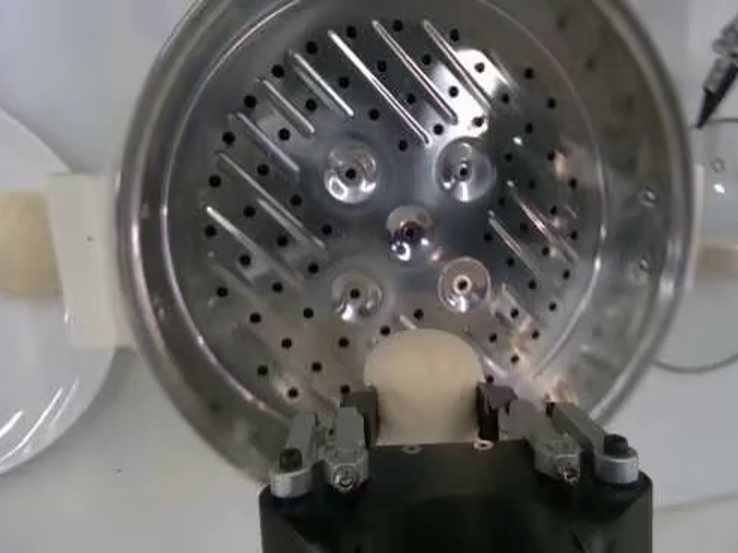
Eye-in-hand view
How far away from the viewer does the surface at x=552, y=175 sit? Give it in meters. 0.322 m
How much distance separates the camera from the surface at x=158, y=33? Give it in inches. 15.8 in
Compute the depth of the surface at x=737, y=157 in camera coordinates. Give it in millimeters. 498 mm
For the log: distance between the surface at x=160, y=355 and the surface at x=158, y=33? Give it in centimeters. 29.1 cm
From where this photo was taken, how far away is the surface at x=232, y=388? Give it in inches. 12.1 in
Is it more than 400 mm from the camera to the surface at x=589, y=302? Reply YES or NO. NO
